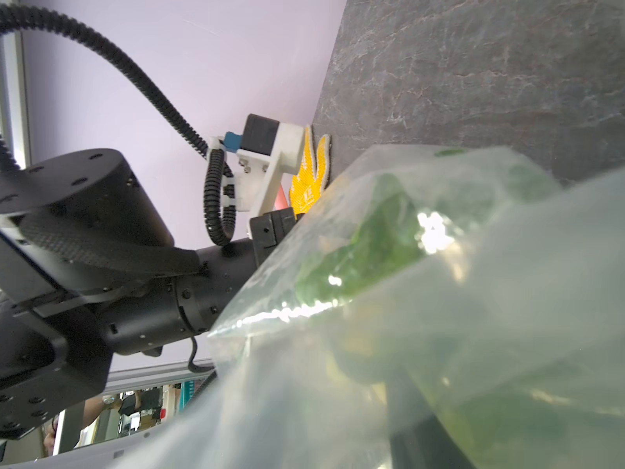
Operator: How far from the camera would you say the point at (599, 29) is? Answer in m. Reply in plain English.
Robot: Roughly 0.13 metres.
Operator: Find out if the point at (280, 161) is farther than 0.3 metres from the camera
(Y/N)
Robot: N.
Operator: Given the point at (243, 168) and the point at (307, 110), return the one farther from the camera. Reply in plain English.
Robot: The point at (307, 110) is further away.
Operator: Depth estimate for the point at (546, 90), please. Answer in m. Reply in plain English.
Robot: 0.15 metres.
